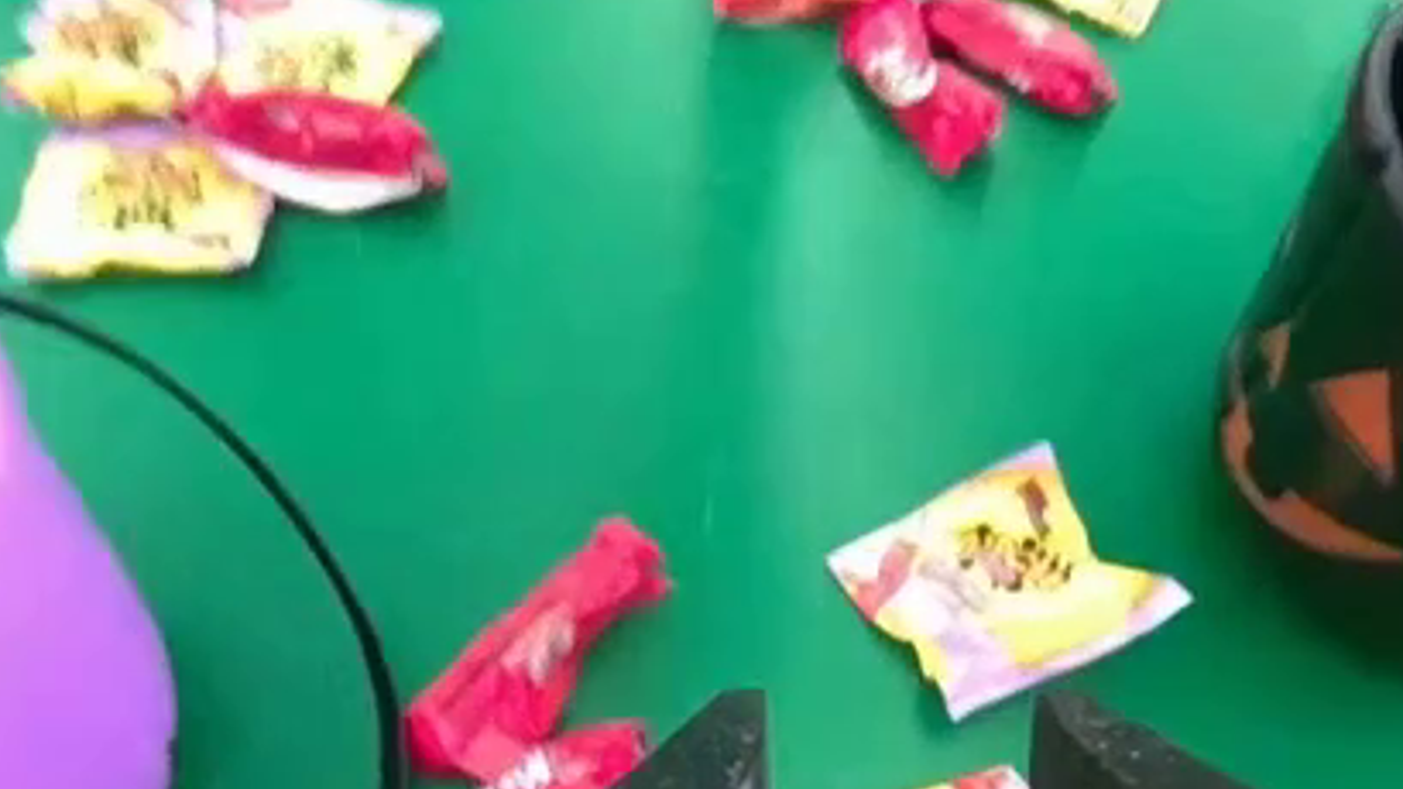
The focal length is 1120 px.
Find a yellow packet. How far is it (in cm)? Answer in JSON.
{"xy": [135, 204], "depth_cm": 36.8}
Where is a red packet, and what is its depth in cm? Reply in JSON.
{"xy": [488, 708], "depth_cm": 28.8}
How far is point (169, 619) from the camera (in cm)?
30.7
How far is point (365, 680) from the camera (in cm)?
30.4
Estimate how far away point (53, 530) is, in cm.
20.2
